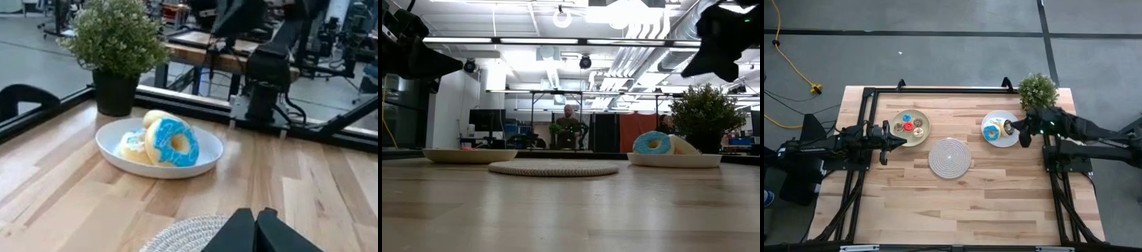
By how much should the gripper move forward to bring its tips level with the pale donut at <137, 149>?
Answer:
36.4 centimetres
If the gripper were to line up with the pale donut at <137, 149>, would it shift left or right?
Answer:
Left
